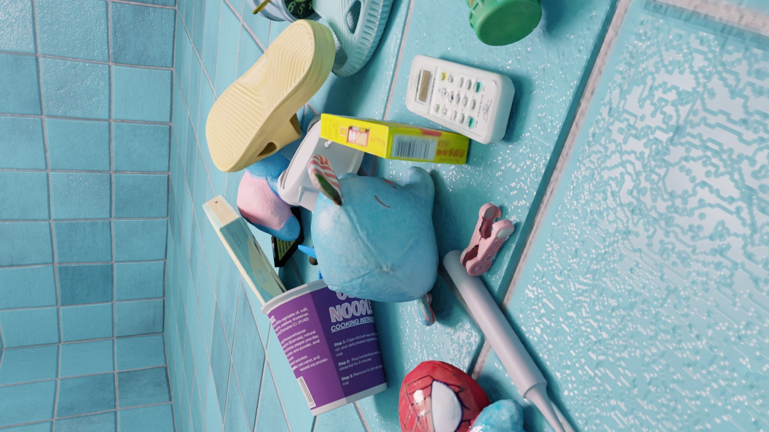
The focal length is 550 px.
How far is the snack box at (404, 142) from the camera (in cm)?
49.2
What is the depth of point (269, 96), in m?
0.64
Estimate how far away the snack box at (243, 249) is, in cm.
85.5
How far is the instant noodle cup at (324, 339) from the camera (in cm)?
59.5
